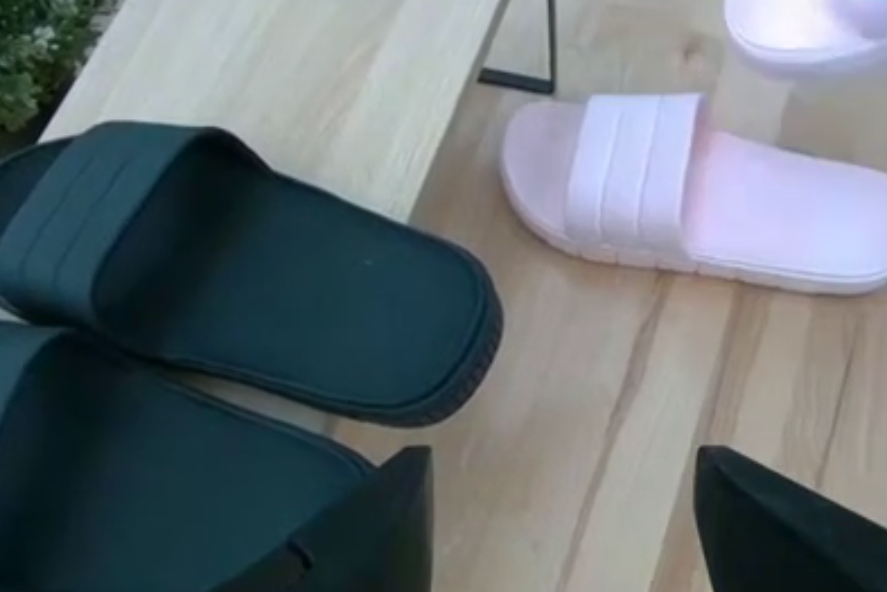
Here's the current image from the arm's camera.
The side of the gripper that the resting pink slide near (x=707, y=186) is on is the right.
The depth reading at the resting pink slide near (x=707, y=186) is 0.431 meters.
